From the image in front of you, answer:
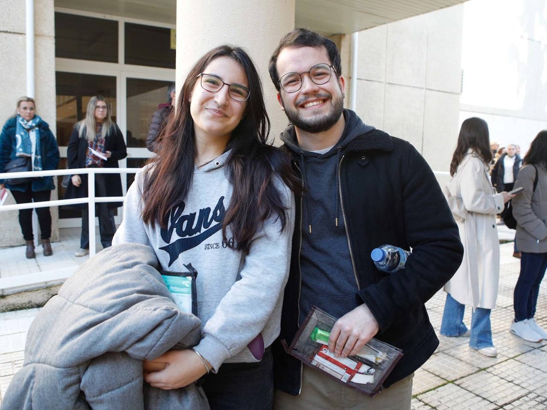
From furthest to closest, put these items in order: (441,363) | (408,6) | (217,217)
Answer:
(408,6), (441,363), (217,217)

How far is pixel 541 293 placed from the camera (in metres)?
6.42

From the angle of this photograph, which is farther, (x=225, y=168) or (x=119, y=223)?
(x=119, y=223)

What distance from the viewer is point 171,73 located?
8.59 metres

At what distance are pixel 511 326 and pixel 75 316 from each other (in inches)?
185

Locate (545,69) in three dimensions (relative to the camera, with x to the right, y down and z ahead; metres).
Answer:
(10.20, -5.09, 18.63)

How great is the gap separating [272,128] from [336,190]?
1.34 m

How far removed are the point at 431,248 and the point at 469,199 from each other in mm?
2830

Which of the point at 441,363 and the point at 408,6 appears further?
the point at 408,6

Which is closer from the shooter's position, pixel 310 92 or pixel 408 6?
pixel 310 92

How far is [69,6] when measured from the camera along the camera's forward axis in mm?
7356

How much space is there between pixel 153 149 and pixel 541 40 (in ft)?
65.9

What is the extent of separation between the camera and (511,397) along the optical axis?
11.9 ft

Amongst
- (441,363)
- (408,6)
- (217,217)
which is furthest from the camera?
(408,6)

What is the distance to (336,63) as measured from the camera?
1.89 meters

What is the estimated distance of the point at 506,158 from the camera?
38.9 ft

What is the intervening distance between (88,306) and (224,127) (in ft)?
2.49

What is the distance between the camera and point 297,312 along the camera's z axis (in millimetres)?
1806

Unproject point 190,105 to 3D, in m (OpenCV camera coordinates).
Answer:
(-0.31, -0.37, 1.82)

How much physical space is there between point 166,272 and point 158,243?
128mm

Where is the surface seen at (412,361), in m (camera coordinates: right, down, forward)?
(0.51, 0.57, 1.81)

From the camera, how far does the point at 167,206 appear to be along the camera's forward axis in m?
1.68

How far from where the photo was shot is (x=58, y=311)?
143cm
